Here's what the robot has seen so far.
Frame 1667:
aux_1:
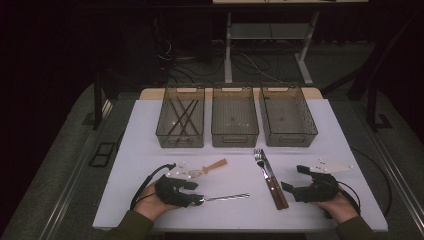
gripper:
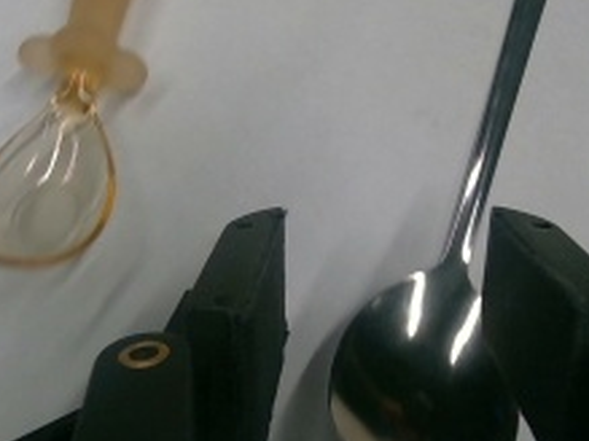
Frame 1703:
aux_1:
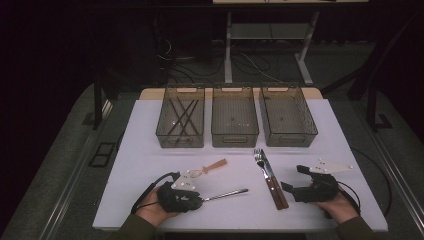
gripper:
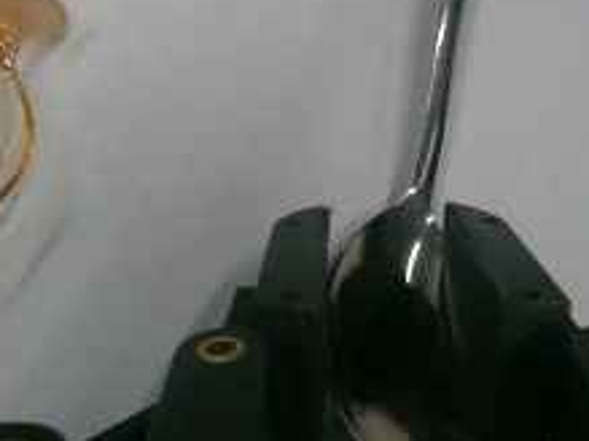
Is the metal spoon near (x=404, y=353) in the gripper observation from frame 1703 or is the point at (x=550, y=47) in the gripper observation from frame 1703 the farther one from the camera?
The point at (x=550, y=47) in the gripper observation from frame 1703 is further away.
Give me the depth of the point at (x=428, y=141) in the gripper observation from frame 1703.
I'd estimate 12.5 centimeters.
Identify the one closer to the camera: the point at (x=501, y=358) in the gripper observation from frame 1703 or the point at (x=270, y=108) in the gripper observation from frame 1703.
Should be the point at (x=501, y=358) in the gripper observation from frame 1703.
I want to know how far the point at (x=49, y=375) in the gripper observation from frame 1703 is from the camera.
Estimated at 11.0 centimeters.
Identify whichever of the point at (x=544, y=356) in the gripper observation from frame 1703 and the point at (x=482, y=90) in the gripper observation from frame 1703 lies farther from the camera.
The point at (x=482, y=90) in the gripper observation from frame 1703.
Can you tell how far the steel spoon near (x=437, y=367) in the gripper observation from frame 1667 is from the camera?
I'd say 9.9 centimeters.
